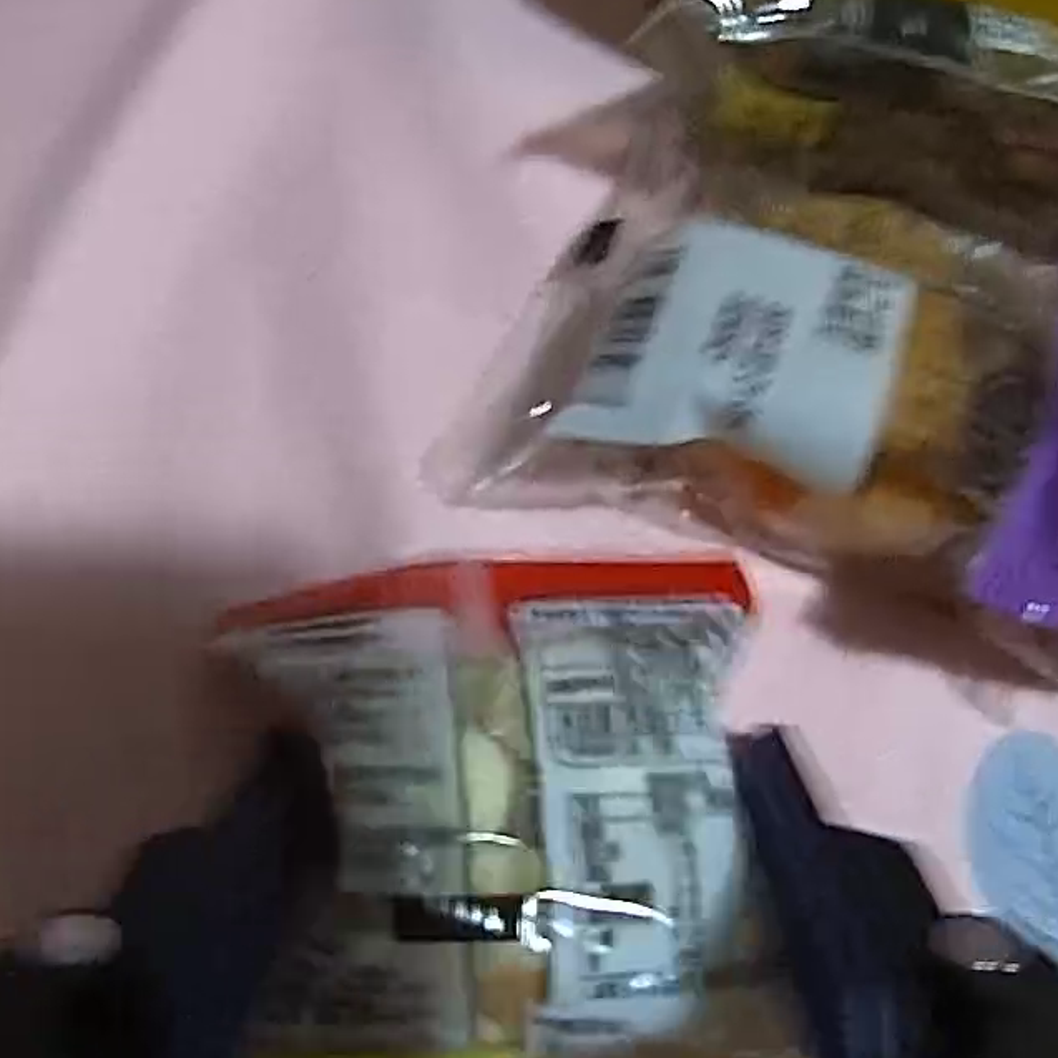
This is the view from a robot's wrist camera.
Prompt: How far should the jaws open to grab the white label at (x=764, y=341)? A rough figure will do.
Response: About 4 cm.

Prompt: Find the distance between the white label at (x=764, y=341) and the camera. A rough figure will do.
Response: About 12 cm.

